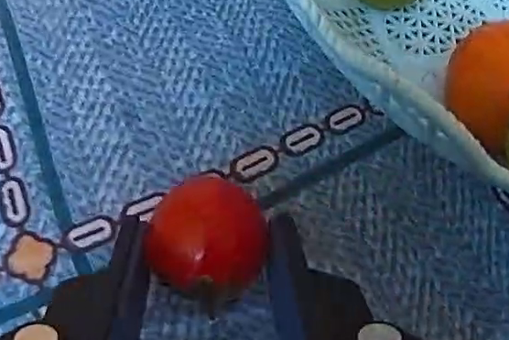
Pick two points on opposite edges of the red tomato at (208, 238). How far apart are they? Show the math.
Real size ≈ 2.4 cm
Edge pixels: (182, 290), (235, 185)
Size in pixels = √((235 - 182)² + (290 - 185)²) = 118 px
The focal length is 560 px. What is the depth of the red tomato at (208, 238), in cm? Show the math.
Depth = focal length · real size / size in pixels = 560 · 2.4 / 118 = 11.4 cm
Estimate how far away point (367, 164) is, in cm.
15.1
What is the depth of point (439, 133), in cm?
9.6
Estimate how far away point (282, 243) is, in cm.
10.1
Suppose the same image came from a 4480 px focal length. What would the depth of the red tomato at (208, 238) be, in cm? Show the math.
Depth = focal length · real size / size in pixels = 4480 · 2.4 / 118 = 91.1 cm
